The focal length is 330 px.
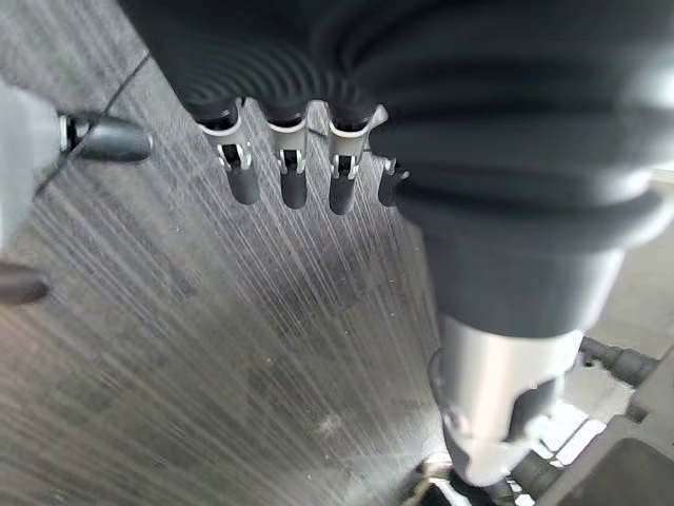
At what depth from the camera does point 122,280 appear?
2.055 feet

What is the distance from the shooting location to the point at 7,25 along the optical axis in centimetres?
43.0

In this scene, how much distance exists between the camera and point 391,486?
1444 mm

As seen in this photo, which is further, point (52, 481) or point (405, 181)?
point (52, 481)

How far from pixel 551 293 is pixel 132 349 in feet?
2.614

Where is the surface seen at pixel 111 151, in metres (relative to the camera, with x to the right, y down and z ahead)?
(-0.360, -0.187, 0.515)

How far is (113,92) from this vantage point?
0.515 metres

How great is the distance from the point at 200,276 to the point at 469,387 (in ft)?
2.293

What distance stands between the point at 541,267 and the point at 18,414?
0.909 metres

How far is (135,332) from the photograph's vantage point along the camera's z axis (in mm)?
674

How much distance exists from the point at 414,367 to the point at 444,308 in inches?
46.37

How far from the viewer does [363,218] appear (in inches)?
32.81

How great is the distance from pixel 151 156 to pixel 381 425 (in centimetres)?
112.0

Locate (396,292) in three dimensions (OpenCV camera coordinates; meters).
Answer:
(0.161, 0.063, 0.991)

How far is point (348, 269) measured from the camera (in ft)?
2.866

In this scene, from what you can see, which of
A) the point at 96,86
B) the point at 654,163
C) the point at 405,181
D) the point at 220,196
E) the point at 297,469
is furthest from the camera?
the point at 297,469

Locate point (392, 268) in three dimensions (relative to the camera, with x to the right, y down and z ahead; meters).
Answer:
(0.141, -0.010, 0.945)

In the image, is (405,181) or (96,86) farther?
(96,86)

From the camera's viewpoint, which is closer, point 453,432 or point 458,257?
point 458,257

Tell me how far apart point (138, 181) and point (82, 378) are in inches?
16.23

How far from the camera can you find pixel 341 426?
3.663 ft

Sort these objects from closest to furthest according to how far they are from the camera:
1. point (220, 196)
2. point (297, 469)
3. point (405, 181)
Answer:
point (405, 181) → point (220, 196) → point (297, 469)

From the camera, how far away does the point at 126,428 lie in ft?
2.454
